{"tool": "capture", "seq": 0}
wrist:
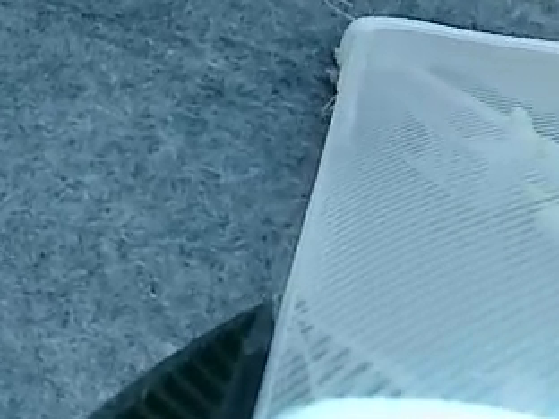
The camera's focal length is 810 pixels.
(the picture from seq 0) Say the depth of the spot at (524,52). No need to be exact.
About 10 in from the camera.

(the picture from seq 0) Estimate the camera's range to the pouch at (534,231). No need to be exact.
The depth is 10 in.

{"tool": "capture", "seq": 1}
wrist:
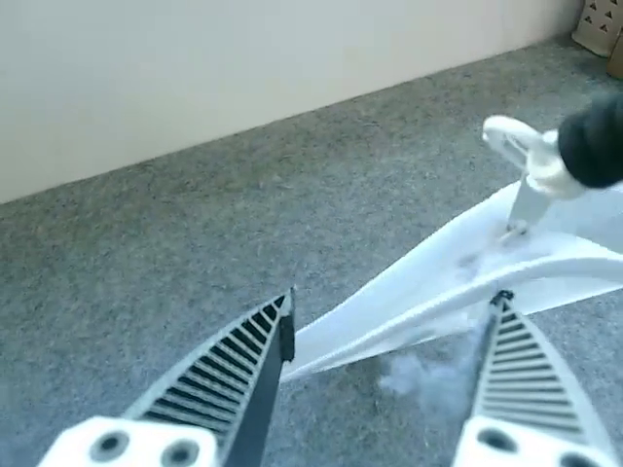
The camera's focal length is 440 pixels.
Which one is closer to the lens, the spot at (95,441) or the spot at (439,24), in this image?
The closer one is the spot at (95,441).

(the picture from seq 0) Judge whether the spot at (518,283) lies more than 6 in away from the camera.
Yes.

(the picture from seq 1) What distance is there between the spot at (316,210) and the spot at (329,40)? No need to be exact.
Somewhere around 8 in.

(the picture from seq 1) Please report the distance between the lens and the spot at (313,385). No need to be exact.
Maybe 12 in.

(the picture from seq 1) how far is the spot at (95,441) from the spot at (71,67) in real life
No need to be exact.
approx 17 in

